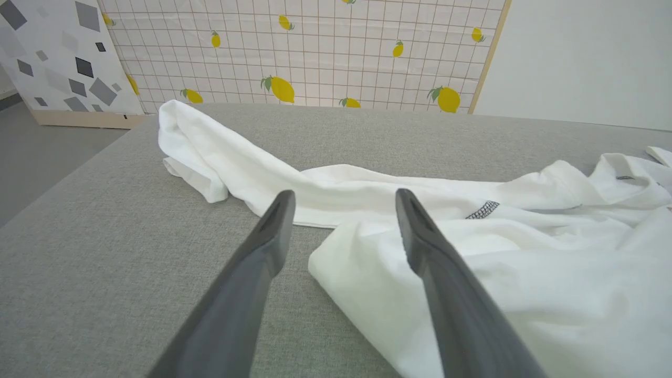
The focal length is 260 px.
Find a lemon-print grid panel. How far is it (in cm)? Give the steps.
Position in the image: (315, 53)
Edge pixels: (119, 56), (489, 56)
Apparent size = 489 − 119 = 370 px
Real size ≈ 125.3 cm
Depth = focal length × real size ÷ apparent size = 260 × 125.3 ÷ 370 = 88.0 cm
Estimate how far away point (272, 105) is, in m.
0.438
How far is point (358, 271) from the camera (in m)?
0.152
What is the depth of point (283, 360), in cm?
14.6
